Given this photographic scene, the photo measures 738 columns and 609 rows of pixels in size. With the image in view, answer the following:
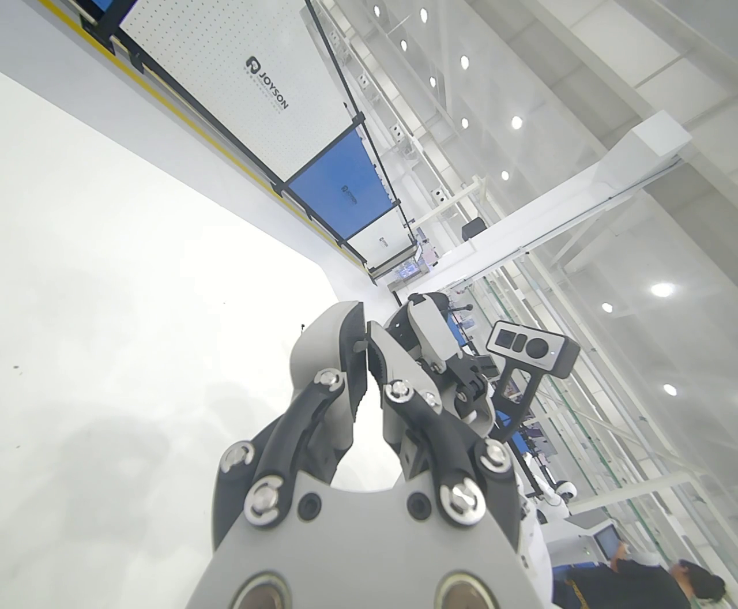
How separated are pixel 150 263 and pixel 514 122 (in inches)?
179.19

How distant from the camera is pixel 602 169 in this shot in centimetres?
223.5

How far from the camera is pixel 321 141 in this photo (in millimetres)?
2129

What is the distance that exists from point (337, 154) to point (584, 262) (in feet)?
11.935

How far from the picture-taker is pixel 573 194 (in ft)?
8.265

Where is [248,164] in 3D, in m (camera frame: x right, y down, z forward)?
(-0.925, -1.281, 2.106)

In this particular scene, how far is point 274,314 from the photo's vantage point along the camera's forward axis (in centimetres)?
45.3

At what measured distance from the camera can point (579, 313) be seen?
4.114 m

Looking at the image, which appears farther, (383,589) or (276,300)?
(276,300)

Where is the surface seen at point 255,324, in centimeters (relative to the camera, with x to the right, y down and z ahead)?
(-16.2, 0.4, 39.7)

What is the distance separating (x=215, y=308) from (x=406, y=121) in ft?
19.183

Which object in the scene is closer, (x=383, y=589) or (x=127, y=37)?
(x=383, y=589)

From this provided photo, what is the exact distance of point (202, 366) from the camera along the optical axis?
0.918 feet

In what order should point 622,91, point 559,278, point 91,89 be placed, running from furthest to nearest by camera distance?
point 559,278 > point 622,91 > point 91,89

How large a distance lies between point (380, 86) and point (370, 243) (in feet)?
10.549

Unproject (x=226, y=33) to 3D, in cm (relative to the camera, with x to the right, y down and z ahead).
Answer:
(-74.3, -157.5, 136.3)

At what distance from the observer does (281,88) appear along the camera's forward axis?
1.693 metres

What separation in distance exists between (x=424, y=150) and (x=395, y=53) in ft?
5.879

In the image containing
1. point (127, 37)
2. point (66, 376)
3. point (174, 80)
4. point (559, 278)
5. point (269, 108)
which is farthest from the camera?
point (559, 278)

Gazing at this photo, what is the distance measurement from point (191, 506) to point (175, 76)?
7.245ft

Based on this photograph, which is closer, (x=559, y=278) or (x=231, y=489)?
(x=231, y=489)

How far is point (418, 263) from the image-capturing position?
4.303 m

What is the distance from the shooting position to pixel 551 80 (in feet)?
8.733
